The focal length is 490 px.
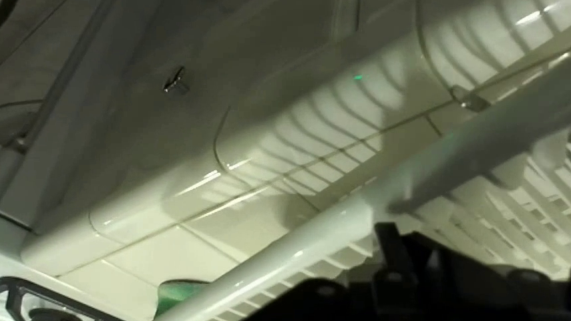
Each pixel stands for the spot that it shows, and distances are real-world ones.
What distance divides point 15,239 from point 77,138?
0.136 m

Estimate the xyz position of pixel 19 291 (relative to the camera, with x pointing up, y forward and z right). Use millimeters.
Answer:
(-143, 545, -288)

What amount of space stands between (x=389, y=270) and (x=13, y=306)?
54.9cm

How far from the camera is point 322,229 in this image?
20.7 cm

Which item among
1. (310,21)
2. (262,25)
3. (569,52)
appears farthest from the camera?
(262,25)

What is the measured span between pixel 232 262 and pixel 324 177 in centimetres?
16.2

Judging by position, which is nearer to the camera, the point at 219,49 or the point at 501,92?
the point at 501,92

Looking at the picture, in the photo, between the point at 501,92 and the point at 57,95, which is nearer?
the point at 501,92

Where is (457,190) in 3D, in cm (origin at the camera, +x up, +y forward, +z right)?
(-1.1, 17.4, 6.3)

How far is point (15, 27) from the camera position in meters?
1.322

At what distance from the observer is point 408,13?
27.0cm

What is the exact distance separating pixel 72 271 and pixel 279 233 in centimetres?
23.9

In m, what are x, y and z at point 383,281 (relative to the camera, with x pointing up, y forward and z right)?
(-0.031, 0.122, 0.025)

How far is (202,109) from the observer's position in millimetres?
395

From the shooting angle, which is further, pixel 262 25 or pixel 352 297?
pixel 262 25

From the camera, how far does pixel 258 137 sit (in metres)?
0.319

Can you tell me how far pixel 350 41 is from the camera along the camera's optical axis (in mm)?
295

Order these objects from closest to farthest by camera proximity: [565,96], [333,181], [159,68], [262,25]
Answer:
[565,96], [333,181], [262,25], [159,68]

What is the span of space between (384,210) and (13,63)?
108.9 cm

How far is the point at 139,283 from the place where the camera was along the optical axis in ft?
1.659

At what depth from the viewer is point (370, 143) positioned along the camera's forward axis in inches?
11.78

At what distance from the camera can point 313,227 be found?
8.31 inches

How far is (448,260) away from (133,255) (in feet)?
1.233
